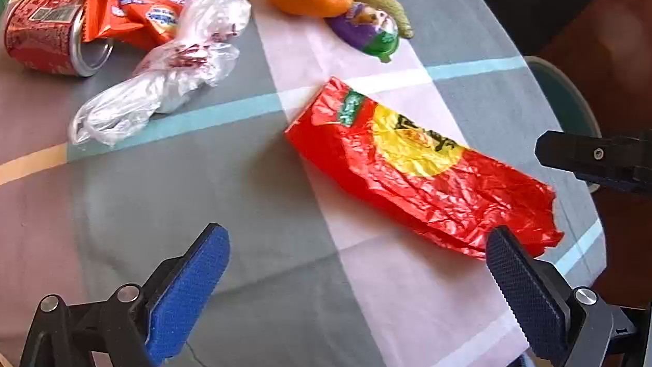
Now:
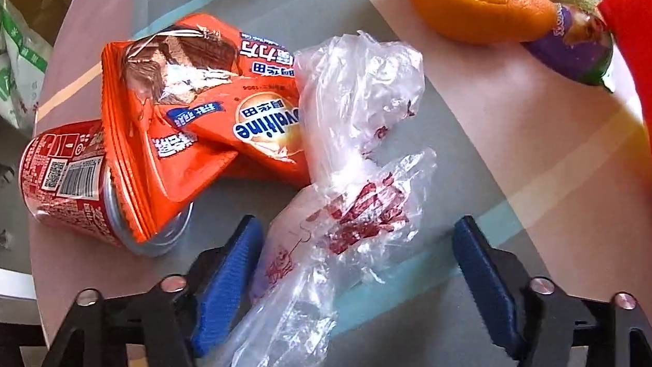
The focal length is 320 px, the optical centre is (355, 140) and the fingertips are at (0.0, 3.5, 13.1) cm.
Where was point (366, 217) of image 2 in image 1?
[190, 55]
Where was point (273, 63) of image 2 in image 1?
out of view
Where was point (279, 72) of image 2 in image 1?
[178, 1]
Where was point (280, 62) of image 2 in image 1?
out of view
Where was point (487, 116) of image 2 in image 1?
[283, 51]
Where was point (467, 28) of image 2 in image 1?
[288, 3]
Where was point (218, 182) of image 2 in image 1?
[128, 43]
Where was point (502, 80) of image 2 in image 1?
[302, 36]
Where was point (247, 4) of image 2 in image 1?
out of view
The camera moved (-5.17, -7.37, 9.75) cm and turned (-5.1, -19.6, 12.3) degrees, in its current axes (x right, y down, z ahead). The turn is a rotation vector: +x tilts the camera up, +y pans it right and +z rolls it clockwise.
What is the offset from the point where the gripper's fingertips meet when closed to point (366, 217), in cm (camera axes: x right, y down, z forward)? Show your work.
Match in image 1: (190, 55)
Lens distortion: significant, but it mostly cancels in the depth
Without the rotation = (190, 55) rotated by (5.1, 19.6, -12.3) degrees = (294, 58)
Parallax in y = 58 - 217 = -159 px
Pixels from centre = 58 - 140 = -82 px
Depth = (focal length · move down - pixels from centre · move ahead) / parallax = (320 · (-7.37) - (-82) · 9.75) / (-159) = (-2358.4 - (-799.5)) / (-159) = -1558.9 / (-159) = 9.8 cm
Right of the camera = (x - centre x) · depth / focal length = (366 - 355) · 9.8 / 320 = 0.3 cm
Down from the camera = (y - centre y) · depth / focal length = (217 - 140) · 9.8 / 320 = 2.4 cm
Offset = (right, down, depth) - fingertips = (0.3, 2.4, 9.8) - (0.0, 3.5, 13.1) = (0.3, -1.1, -3.3) cm
If I closed now, would that point be between the fingertips? no
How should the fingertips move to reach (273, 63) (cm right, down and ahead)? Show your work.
Match in image 1: out of view, so can't triangulate
Depth ≈ 13.8 cm
Right of the camera ≈ -3.7 cm
Down from the camera ≈ -3.5 cm
Offset = (right, down, depth) - fingertips = (-3.7, -3.5, 13.8) - (0.0, 3.5, 13.1) = (-3.7, -7.0, 0.7) cm
If I closed now, would that point be between the fingertips? no
